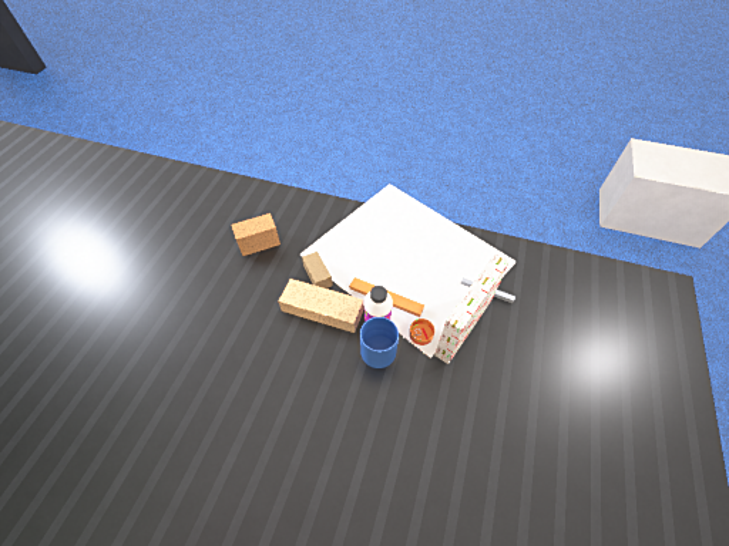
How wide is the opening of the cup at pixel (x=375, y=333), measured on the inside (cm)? About 6 cm.
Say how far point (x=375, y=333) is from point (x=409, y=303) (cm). About 9 cm.
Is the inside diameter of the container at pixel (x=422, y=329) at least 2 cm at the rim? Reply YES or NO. YES.
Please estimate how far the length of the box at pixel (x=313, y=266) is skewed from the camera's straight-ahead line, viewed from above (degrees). About 26 degrees.
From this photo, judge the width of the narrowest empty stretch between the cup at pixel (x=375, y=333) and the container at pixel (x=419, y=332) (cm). About 3 cm.
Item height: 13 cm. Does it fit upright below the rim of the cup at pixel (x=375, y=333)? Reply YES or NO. NO.
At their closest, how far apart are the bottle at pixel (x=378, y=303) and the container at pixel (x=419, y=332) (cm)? About 4 cm.
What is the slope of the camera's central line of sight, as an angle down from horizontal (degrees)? About 55 degrees.
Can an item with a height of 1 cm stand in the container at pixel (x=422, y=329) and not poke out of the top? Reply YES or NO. YES.
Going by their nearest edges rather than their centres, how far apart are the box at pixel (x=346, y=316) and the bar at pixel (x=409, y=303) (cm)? About 3 cm.
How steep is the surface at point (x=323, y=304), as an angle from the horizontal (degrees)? About 1 degree.
